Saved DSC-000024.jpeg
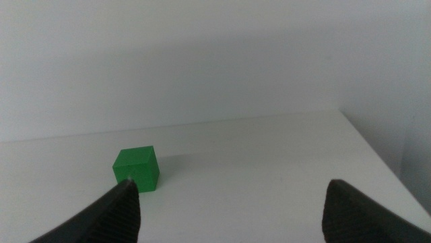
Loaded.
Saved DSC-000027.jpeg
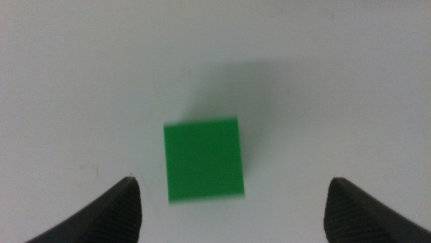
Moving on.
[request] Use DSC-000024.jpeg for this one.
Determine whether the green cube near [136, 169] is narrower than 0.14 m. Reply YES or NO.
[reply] YES.
